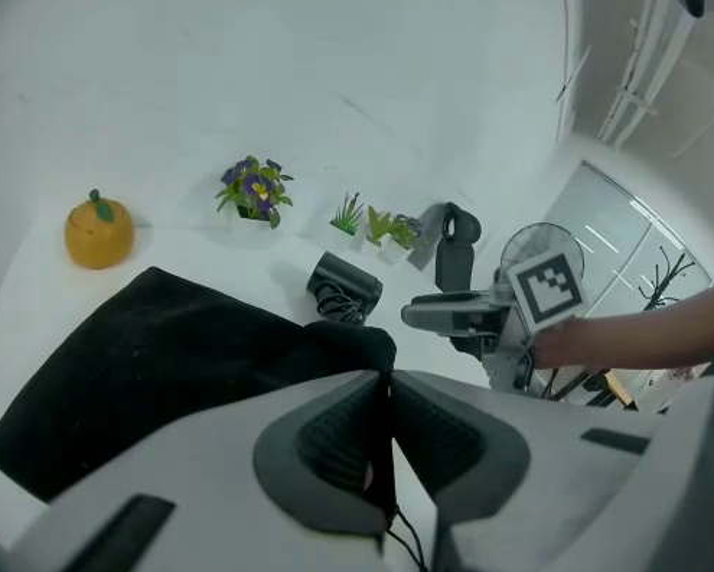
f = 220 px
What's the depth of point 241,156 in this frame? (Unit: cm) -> It's 31.1 centimetres away.
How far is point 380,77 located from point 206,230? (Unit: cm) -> Roughly 44.5 centimetres in a straight line.
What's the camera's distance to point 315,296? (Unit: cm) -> Maybe 35.3 centimetres.
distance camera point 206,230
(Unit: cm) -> About 35.7 centimetres from the camera.
